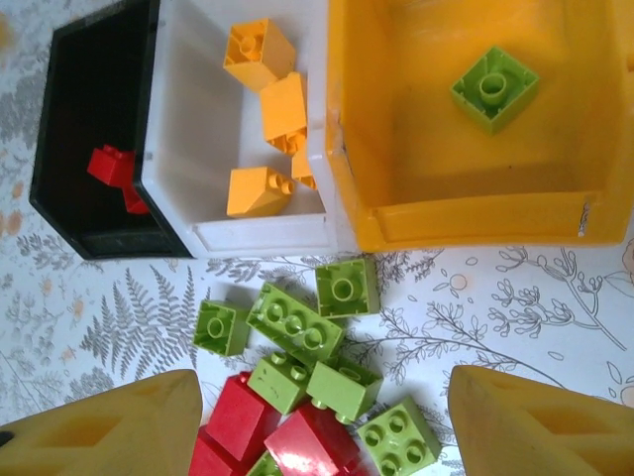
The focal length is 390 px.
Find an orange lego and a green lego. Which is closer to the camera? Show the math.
Orange lego: pixel (261, 55), depth ≈ 25.0 cm
Green lego: pixel (498, 88), depth ≈ 20.4 cm
Depths: 20.4 < 25.0
Closer: green lego
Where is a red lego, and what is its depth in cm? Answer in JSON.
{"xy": [311, 443], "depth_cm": 20.9}
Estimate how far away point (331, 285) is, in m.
0.235
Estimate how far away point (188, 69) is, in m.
0.254
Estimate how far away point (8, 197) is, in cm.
44.6
